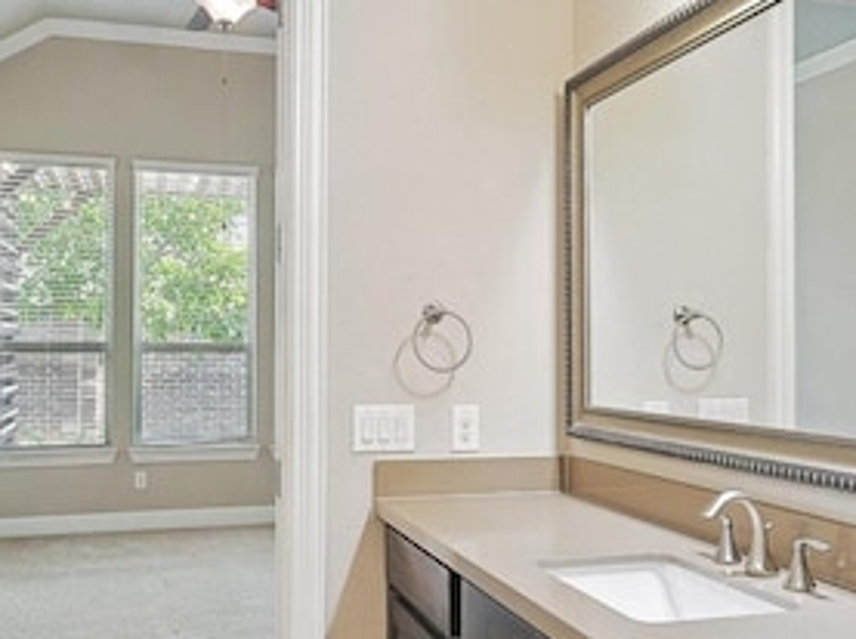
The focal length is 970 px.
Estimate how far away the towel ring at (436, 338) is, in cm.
252.9
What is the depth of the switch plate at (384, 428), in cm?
247.9
